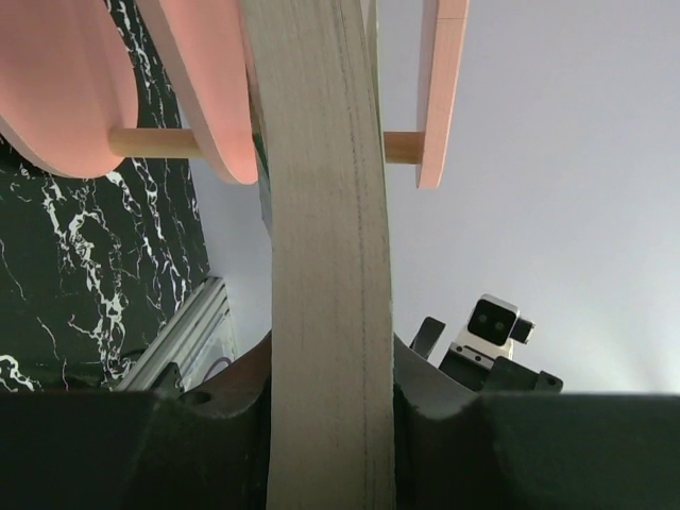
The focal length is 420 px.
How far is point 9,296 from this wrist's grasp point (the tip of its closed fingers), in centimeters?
35.4

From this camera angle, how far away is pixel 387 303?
0.245ft

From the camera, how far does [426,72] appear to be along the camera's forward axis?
26.9cm

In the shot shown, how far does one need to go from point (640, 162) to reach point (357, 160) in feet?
2.21

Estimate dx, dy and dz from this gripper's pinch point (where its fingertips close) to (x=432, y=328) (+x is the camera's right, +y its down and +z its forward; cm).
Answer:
(9.5, 5.2, 27.3)

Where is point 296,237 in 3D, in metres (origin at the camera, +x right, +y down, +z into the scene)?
(-0.008, -0.004, 0.076)

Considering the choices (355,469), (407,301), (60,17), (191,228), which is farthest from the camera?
(407,301)

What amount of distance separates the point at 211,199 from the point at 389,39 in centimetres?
37.3

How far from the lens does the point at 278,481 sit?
65mm

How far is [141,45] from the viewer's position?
20.39 inches

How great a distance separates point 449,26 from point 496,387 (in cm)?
30.5

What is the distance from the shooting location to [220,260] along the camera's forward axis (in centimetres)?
77.6

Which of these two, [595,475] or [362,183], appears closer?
[595,475]

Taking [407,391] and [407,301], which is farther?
[407,301]

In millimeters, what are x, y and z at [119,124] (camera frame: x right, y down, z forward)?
(-238, -144, 440)

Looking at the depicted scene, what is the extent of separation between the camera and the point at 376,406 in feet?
0.24

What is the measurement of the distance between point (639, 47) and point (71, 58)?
0.65m

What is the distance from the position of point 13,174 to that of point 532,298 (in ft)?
2.42

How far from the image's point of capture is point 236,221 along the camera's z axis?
0.72 metres

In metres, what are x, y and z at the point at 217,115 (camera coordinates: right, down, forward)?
(-0.092, -0.107, 0.306)

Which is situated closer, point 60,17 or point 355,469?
point 355,469

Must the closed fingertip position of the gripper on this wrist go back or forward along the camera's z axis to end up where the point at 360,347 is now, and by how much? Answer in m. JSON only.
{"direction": "back", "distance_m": 0.075}

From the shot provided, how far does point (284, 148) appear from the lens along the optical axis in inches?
3.02

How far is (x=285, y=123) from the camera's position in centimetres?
7.7

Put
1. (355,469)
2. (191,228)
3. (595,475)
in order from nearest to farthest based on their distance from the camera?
(595,475)
(355,469)
(191,228)

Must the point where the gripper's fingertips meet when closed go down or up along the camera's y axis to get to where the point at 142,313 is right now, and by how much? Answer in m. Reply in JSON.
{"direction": "down", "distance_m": 0.054}
